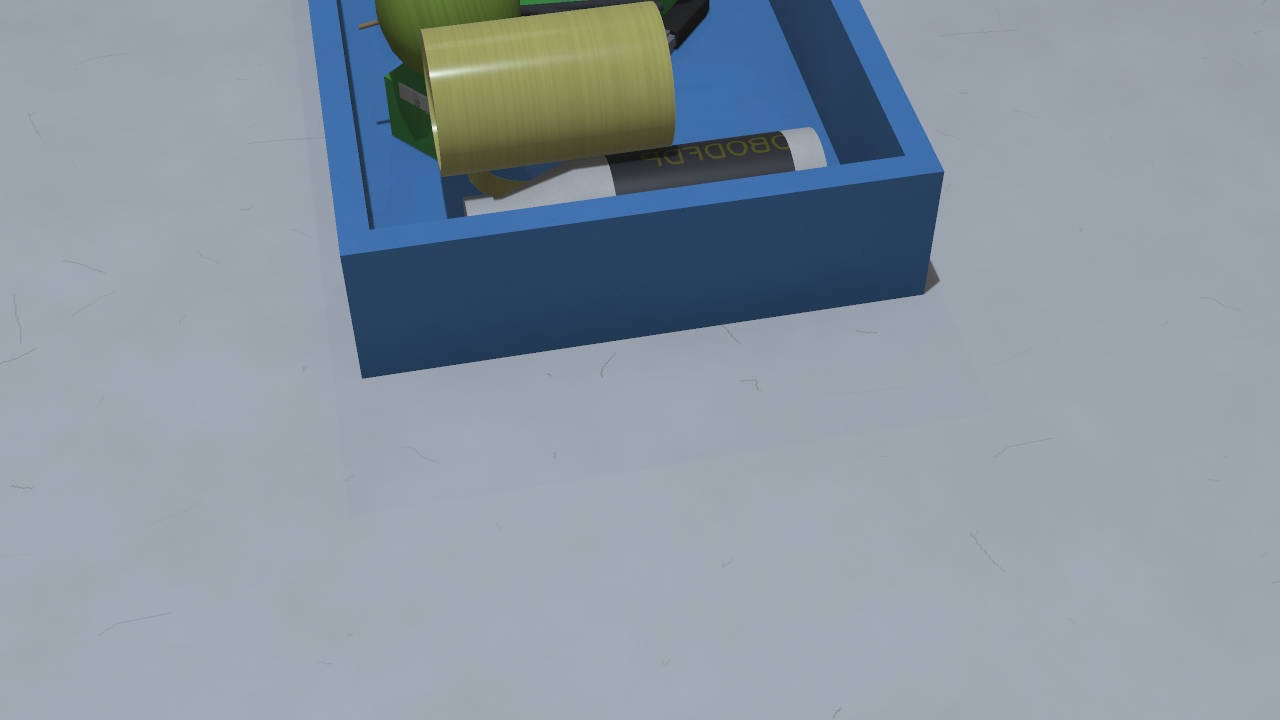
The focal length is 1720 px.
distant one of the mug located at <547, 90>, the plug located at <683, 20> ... the plug
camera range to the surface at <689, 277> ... 75.6 centimetres
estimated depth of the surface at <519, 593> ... 68.1 centimetres
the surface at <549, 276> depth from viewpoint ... 73.8 centimetres
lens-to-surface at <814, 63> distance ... 87.3 centimetres
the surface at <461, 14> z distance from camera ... 78.6 centimetres
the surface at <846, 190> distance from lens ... 73.7 centimetres
